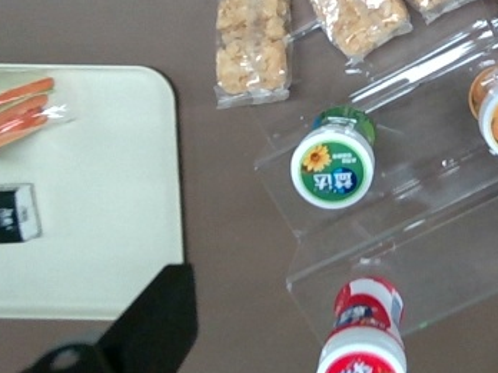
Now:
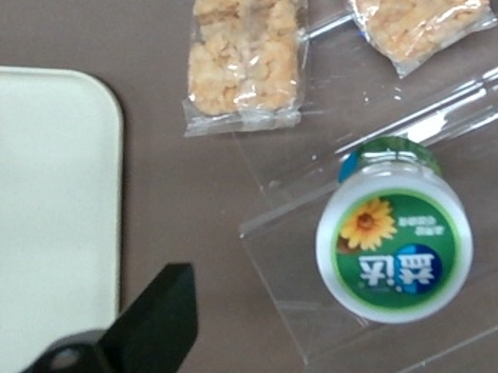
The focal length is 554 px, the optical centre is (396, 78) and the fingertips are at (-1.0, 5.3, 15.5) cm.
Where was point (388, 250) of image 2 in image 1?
[328, 171]
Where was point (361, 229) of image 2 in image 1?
[313, 160]
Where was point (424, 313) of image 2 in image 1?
[348, 203]
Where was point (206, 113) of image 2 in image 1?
[229, 93]
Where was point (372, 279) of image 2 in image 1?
[321, 186]
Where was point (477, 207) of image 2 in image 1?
[398, 146]
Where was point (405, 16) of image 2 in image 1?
[354, 25]
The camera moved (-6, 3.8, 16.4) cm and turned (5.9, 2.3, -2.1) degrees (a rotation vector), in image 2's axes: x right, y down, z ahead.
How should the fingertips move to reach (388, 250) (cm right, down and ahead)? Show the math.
Match in image 1: (328, 171)
Lens distortion: small
Without the rotation = (328, 171) rotated by (-5.9, -2.3, 2.1) degrees = (299, 229)
Disparity in x = 299 - 388 = -89 px
Pixels from centre = 299 - 396 = -97 px
Depth = (focal length * move right - pixels from centre * move ahead) / disparity = (554 * (-6) - (-97) * 16.4) / (-89) = (-3324 - (-1590.8)) / (-89) = -1733.2 / (-89) = 19.5 cm
Right of the camera = (x - centre x) * depth / focal length = (388 - 396) * 19.5 / 554 = -0.3 cm
Down from the camera = (y - centre y) * depth / focal length = (250 - 78) * 19.5 / 554 = 6.1 cm
From the fingertips = (right, down, depth) - fingertips = (-0.3, 6.1, 19.5) - (-1.0, 5.3, 15.5) = (0.7, 0.8, 4.0) cm
Between the fingers? no
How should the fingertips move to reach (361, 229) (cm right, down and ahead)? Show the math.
Match in image 1: (313, 160)
Lens distortion: small
Without the rotation = (313, 160) rotated by (-5.9, -2.3, 2.1) degrees = (284, 217)
Disparity in x = 284 - 361 = -77 px
Pixels from centre = 284 - 396 = -112 px
Depth = (focal length * move right - pixels from centre * move ahead) / disparity = (554 * (-6) - (-112) * 16.4) / (-77) = (-3324 - (-1836.8)) / (-77) = -1487.2 / (-77) = 19.3 cm
Right of the camera = (x - centre x) * depth / focal length = (361 - 396) * 19.3 / 554 = -1.2 cm
Down from the camera = (y - centre y) * depth / focal length = (229 - 78) * 19.3 / 554 = 5.3 cm
From the fingertips = (right, down, depth) - fingertips = (-1.2, 5.3, 19.3) - (-1.0, 5.3, 15.5) = (-0.2, 0.0, 3.8) cm
Between the fingers? no
